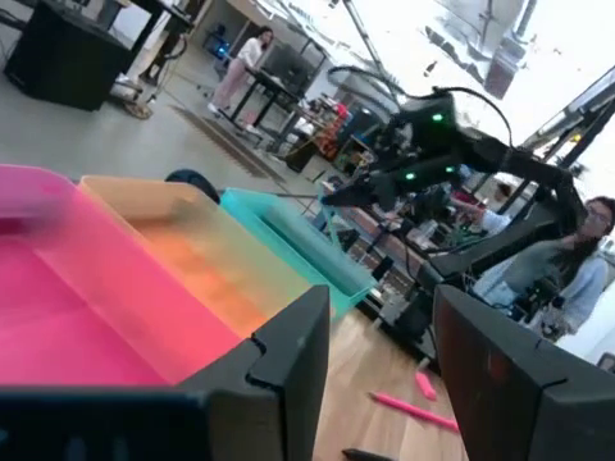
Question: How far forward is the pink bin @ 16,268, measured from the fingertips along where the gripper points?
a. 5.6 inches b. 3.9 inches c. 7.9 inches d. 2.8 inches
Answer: c.

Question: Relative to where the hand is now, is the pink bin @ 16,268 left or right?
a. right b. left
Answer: b.

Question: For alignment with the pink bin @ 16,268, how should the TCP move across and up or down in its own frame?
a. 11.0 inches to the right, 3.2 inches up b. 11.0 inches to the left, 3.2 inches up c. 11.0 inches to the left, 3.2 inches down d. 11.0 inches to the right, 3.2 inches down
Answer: c.

